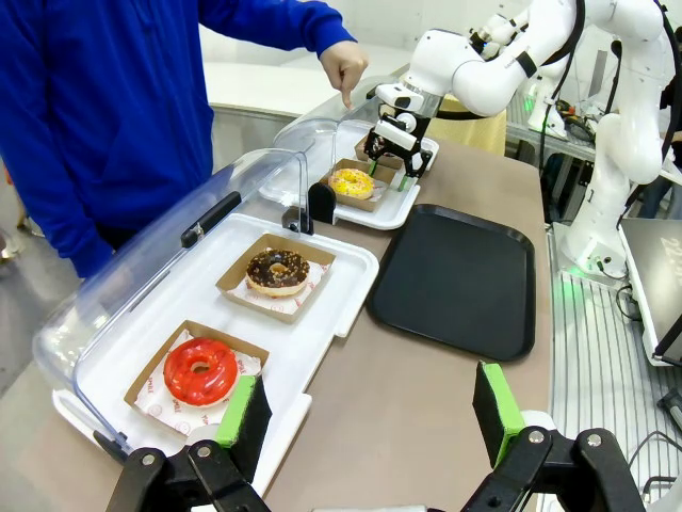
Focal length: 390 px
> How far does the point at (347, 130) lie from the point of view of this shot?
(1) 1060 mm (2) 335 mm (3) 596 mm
(1)
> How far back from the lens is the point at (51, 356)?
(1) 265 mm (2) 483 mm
(1)
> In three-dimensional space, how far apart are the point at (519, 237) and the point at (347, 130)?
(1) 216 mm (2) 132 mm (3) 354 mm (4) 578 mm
(4)
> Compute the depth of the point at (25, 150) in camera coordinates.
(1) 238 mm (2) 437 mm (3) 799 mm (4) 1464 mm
(2)
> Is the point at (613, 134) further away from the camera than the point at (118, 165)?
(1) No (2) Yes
(2)
